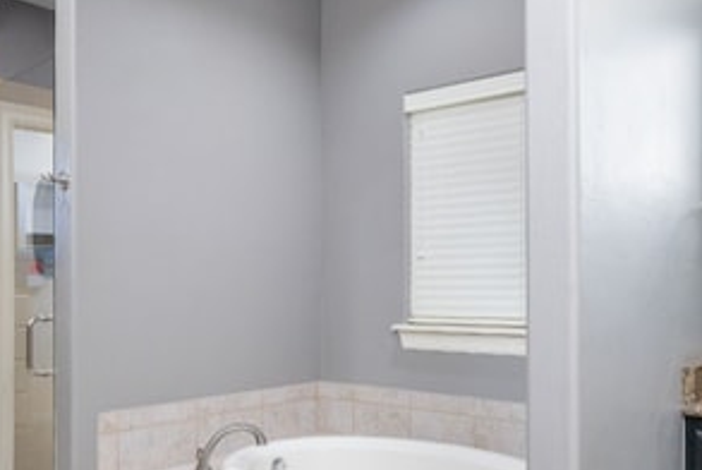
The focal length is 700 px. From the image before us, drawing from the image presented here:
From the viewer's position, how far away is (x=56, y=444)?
8.60ft

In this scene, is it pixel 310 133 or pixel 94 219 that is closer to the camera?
pixel 94 219

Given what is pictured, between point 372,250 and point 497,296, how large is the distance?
68cm

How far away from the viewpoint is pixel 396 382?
10.2 feet

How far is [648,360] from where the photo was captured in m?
1.59

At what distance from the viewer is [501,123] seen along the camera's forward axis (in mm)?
2852

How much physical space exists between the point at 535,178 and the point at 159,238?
71.8 inches

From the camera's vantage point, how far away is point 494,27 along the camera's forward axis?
2.86 metres

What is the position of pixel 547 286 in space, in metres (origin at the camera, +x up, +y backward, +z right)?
(-0.10, -1.34, 0.39)

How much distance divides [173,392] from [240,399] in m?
0.32

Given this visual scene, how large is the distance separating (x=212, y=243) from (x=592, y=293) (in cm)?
196

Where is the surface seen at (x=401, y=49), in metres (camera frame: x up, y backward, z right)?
(0.82, -3.17, 0.24)

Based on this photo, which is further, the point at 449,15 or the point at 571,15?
the point at 449,15

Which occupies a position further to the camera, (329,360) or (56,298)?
(329,360)

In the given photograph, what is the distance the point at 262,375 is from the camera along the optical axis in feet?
10.3

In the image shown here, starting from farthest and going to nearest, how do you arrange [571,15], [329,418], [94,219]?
[329,418] > [94,219] > [571,15]

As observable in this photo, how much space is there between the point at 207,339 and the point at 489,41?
168cm

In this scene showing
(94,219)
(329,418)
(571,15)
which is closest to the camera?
(571,15)

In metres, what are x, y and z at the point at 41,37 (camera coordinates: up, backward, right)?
(0.99, -3.85, -1.53)

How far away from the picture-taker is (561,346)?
1.31 metres

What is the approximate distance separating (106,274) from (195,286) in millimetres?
383

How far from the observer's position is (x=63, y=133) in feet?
8.68

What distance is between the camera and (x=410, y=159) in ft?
10.2
